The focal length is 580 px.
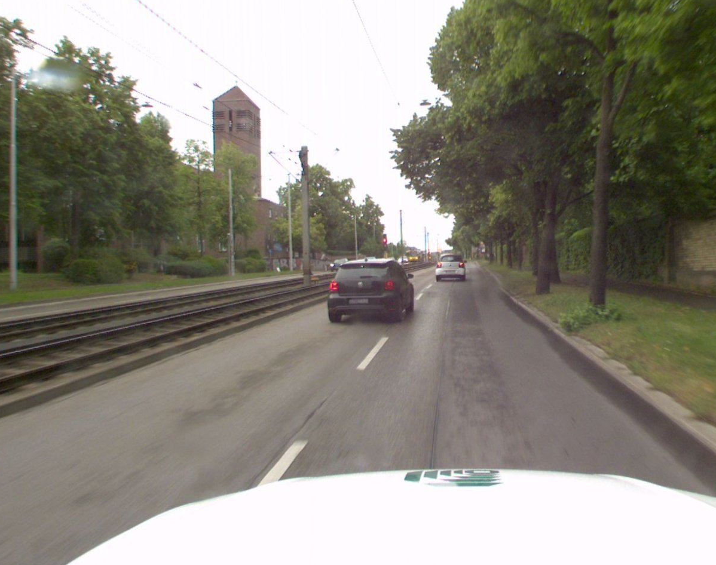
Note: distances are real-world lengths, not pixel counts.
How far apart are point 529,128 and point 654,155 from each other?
4.37m

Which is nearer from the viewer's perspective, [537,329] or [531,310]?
[537,329]

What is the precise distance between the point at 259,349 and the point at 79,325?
23.0 feet

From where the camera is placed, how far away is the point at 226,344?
10.4 metres

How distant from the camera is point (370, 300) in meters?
12.2

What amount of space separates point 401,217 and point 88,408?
69465mm

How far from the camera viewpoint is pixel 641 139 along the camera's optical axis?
1327 cm

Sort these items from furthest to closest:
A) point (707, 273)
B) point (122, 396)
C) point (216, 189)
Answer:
point (216, 189) → point (707, 273) → point (122, 396)

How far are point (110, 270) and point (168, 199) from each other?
348 inches

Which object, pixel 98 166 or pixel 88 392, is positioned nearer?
pixel 88 392

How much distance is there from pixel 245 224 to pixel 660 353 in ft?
201

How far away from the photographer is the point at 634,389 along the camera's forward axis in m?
5.95

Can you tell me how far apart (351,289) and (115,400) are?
6214 mm

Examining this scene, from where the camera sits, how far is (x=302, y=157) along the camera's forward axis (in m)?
31.2

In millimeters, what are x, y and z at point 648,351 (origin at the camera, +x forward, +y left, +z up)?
(7119, -3807, -896)

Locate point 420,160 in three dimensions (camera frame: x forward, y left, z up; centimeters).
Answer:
(2293, -264, 485)

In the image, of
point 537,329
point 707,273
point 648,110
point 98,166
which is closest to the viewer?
point 537,329

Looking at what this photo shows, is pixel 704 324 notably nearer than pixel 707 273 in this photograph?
Yes

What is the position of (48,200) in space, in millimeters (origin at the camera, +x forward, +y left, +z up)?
(37991, 18214, 4972)

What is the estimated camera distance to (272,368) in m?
8.14

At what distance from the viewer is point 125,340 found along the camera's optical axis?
481 inches

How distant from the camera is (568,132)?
16256 millimetres

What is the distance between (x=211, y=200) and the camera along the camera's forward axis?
187 ft
